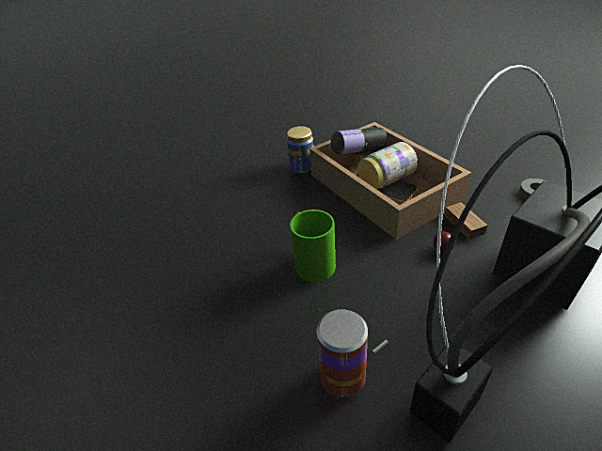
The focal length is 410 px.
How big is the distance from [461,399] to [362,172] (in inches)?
21.50

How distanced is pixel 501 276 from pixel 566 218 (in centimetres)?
14.6

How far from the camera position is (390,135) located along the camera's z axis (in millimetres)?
997

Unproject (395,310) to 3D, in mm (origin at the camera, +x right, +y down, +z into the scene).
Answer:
(159, 143, 692)

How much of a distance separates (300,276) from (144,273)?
30.7 centimetres

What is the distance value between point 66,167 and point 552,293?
1188 millimetres

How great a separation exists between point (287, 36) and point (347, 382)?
173.9 cm

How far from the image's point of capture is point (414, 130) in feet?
3.776

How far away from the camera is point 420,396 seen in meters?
0.517

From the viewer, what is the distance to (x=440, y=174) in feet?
2.981

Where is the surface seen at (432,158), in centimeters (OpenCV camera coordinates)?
(29.0, -14.9, 91.0)

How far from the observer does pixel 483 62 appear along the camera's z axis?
1486 millimetres

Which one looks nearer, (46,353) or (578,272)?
(578,272)

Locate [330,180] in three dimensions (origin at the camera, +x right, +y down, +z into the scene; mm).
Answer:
(68, -103, 950)

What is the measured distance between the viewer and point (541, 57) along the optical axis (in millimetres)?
1478

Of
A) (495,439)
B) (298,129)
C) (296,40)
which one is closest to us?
(495,439)

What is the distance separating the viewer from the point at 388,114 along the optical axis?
123.6 centimetres

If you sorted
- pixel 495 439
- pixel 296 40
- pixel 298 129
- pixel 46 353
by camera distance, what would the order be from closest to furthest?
pixel 495 439 < pixel 46 353 < pixel 298 129 < pixel 296 40

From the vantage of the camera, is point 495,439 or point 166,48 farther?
point 166,48

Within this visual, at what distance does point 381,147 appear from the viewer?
3.304 feet

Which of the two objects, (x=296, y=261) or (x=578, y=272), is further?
(x=296, y=261)

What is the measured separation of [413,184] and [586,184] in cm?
37.5

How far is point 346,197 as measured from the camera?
920 mm
